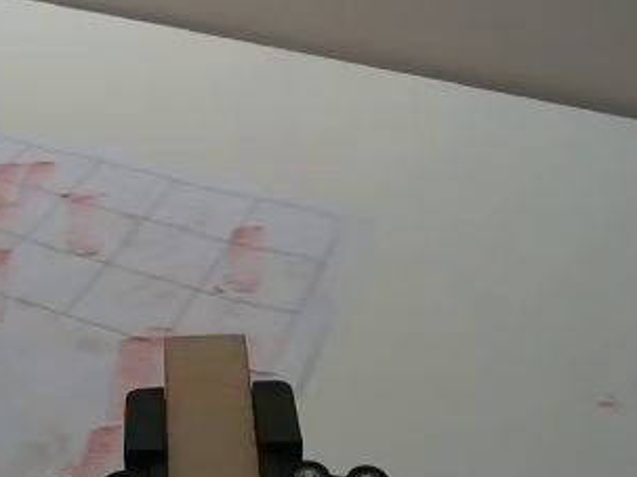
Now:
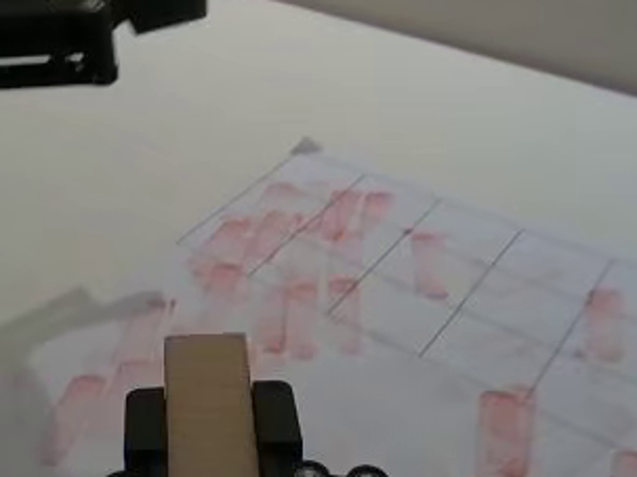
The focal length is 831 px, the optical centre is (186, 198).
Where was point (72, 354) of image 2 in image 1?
out of view
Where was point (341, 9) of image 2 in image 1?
out of view
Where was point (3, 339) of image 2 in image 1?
out of view
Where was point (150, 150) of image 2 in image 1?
out of view
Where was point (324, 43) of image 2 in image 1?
[1, 22]
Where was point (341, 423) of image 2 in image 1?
out of view
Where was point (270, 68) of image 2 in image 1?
out of view
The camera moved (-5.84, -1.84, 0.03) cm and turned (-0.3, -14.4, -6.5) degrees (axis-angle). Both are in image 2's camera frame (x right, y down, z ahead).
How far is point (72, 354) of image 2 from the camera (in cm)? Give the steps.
Match in image 1: out of view, so can't triangulate
Estimated depth ≈ 31.1 cm
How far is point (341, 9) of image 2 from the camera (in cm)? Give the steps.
Match in image 1: out of view, so can't triangulate
Estimated depth ≈ 56.2 cm
